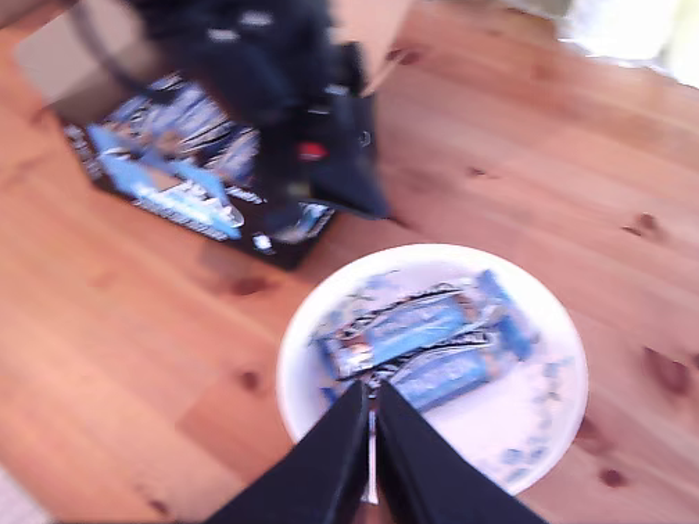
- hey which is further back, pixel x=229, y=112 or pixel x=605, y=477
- Pixel x=605, y=477.
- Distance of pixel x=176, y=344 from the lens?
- 18.6 in.
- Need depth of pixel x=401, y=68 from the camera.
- 26.1 in.
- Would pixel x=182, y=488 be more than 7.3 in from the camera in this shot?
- Yes.
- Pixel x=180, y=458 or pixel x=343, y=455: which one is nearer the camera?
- Pixel x=343, y=455.
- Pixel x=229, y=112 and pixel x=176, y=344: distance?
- 10.2 in.
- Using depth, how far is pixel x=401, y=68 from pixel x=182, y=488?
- 18.2 in.
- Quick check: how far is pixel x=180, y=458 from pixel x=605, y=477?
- 10.6 in.
